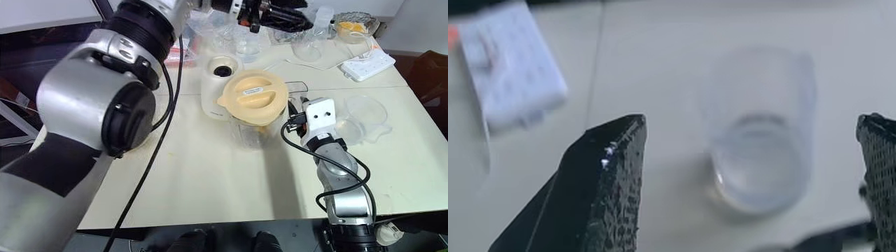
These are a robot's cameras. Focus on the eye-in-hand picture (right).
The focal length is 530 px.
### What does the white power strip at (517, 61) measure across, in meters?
approximately 0.087 meters

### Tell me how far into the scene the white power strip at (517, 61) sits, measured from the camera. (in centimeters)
approximately 58.1 centimeters

